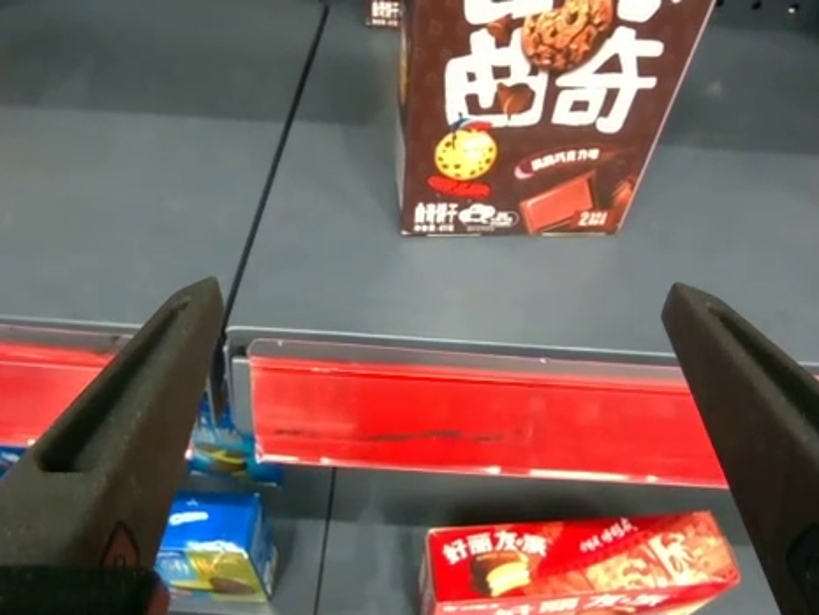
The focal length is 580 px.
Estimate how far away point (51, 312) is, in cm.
20.4
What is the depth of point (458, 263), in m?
0.227
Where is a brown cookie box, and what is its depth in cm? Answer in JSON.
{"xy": [539, 78], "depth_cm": 18.7}
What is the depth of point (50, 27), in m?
0.337
